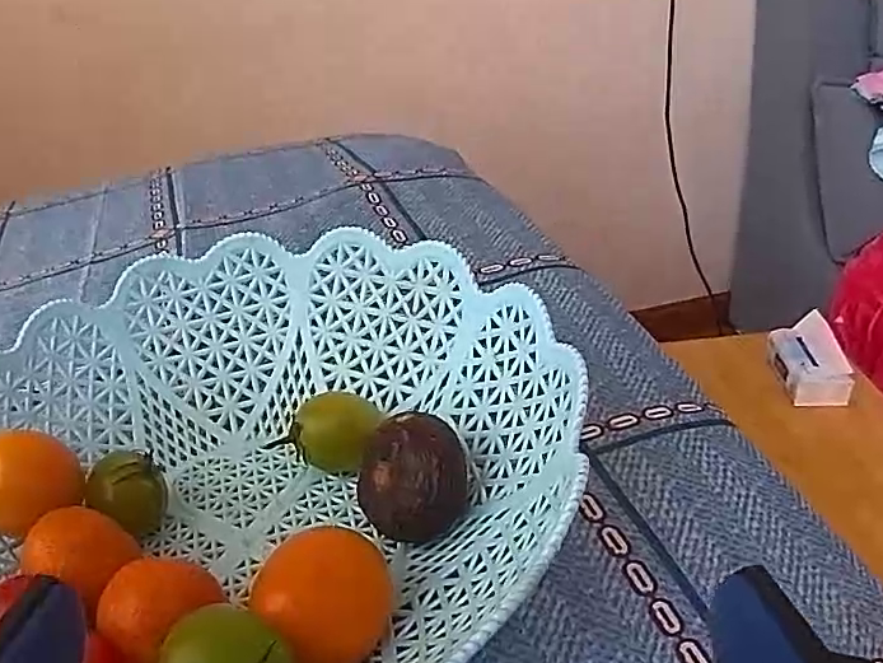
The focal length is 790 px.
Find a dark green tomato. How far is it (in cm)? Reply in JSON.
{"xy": [126, 489], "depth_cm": 24.1}
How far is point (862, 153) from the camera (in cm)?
116.8
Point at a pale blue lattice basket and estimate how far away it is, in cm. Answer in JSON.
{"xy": [202, 330], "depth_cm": 30.5}
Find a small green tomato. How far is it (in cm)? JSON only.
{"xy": [336, 430], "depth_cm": 25.8}
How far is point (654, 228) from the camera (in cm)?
148.8
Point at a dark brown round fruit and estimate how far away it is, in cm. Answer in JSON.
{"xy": [412, 475], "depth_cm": 22.2}
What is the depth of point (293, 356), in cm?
30.2
